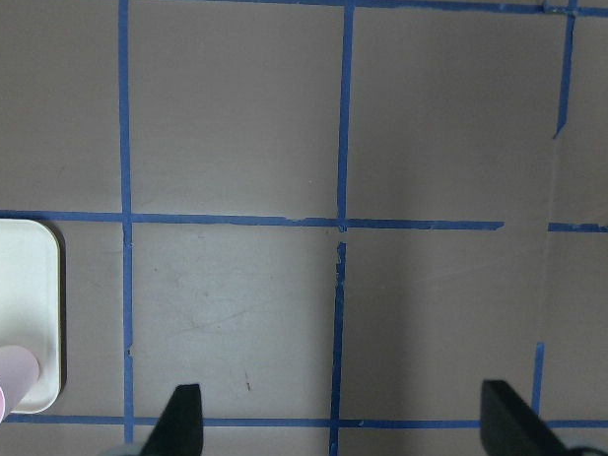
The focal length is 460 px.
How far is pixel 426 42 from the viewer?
500 millimetres

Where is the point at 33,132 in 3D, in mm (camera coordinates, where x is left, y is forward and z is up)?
(295, 498, 105)

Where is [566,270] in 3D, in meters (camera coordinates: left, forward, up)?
(-0.306, 0.534, -0.050)

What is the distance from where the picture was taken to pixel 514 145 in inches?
20.31

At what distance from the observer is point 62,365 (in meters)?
0.526

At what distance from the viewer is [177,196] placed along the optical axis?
20.11 inches

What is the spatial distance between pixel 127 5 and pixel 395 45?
0.957 feet

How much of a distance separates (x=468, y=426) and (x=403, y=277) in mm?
203

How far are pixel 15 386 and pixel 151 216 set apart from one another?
0.219 meters

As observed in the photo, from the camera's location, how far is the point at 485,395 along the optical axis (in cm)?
14.1

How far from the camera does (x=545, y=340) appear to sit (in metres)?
0.542

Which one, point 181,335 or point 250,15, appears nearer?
point 250,15

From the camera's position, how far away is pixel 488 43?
19.79 inches

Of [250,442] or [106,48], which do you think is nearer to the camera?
[106,48]

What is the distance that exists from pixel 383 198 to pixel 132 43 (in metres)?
0.322

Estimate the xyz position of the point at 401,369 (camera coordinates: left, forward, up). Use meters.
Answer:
(-0.115, 0.541, -0.168)

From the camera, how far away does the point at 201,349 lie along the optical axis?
1.742ft

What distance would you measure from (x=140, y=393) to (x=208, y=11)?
1.437 ft

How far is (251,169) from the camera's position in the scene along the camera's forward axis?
51.0cm

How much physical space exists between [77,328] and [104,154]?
202 mm

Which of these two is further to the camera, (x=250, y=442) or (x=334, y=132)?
(x=250, y=442)
